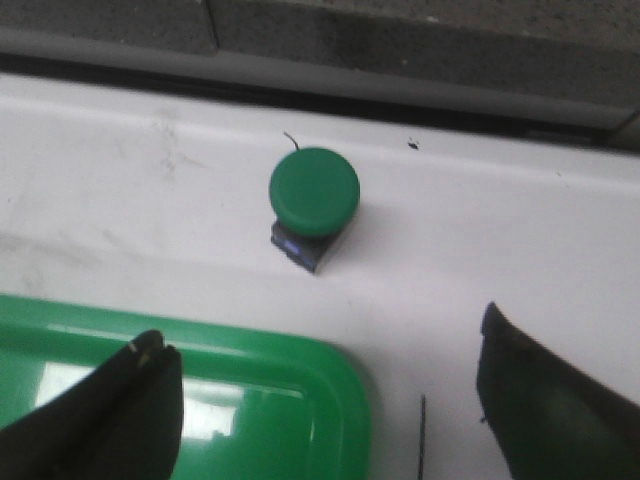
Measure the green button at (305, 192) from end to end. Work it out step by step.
Physical span ≈ 3.7 cm
Edges: (270, 192), (359, 192)
Span in pixels = 359 - 270 = 89 px
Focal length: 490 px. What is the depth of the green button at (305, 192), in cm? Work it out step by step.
Distance from the camera = focal length · physical span / span in pixels = 490 · 3.7 / 89 = 20.4 cm
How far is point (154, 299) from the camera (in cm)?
25.3
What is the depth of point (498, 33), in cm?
20.8
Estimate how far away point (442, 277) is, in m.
0.269
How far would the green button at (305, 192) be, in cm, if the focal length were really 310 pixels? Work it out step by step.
Distance from the camera = focal length · physical span / span in pixels = 310 · 3.7 / 89 = 12.9 cm
